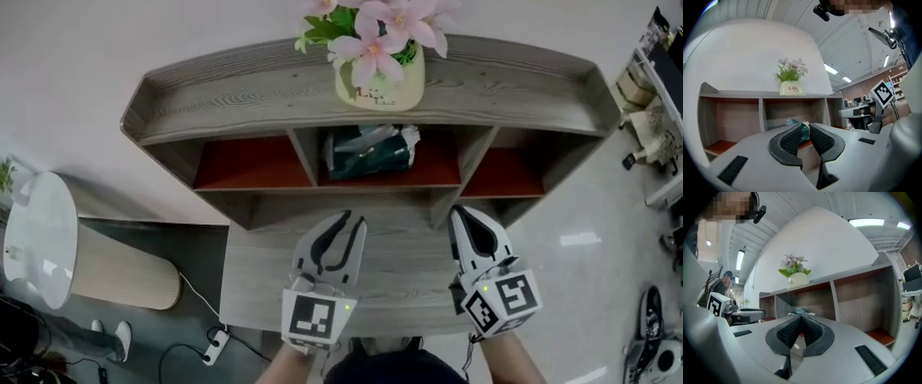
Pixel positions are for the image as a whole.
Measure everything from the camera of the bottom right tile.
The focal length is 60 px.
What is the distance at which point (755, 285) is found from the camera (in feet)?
3.42

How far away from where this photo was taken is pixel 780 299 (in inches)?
13.43

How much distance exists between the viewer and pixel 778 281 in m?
0.54

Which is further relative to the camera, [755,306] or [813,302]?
[755,306]

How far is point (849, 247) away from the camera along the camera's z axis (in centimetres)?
24.2

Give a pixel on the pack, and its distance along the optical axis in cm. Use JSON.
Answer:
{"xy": [801, 311], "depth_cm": 29.6}

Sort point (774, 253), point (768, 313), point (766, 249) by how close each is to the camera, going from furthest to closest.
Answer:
point (766, 249) → point (774, 253) → point (768, 313)

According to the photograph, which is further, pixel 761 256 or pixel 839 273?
pixel 761 256

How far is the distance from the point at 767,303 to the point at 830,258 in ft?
2.20

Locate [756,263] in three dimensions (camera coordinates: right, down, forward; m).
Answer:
(-1.398, -0.678, 1.361)

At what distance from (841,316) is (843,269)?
24.5 centimetres

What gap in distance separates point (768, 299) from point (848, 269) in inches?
27.28

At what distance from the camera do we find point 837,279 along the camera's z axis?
167mm

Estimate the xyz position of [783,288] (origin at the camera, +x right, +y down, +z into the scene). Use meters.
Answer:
(-0.173, 0.023, 0.480)

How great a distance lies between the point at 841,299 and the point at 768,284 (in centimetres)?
74.4

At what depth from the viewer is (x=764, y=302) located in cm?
49.6

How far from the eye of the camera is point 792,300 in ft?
1.36

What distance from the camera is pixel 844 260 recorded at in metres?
0.26
